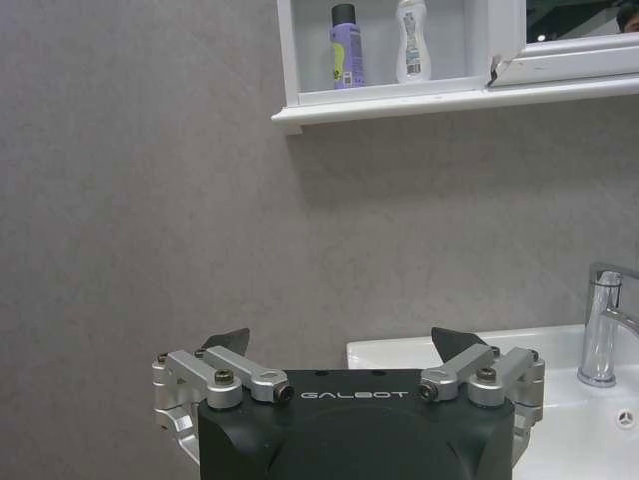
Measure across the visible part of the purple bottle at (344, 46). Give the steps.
Physical size ≈ 3.9 cm
Edges: (334, 47), (361, 45)
Size in the image = √((361 − 334)² + (47 − 45)²) = 27 px
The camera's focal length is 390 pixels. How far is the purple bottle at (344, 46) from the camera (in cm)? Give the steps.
Depth = focal length × physical size ÷ size in the image = 390 × 3.9 ÷ 27 = 56.3 cm
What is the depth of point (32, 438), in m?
0.759
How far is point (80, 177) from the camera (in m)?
0.675
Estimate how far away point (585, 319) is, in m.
0.615
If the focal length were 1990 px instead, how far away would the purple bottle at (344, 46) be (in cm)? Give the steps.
Depth = focal length × physical size ÷ size in the image = 1990 × 3.9 ÷ 27 = 287.4 cm
